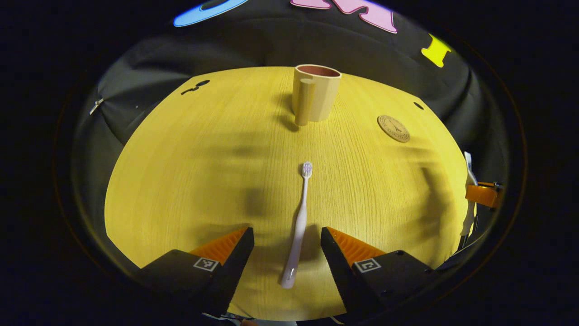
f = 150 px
The point at [224, 181] has a depth from the camera of 0.173 m.
In this image, the point at [373, 112] is behind the point at [315, 174] by roughly 0.098 m.
The estimated depth of the point at [382, 207] from the camera is 0.162 m.
The depth at the point at [402, 118] is 0.290 m.
Of the point at [244, 248] and the point at [225, 174], the one farther from the camera is the point at [225, 174].
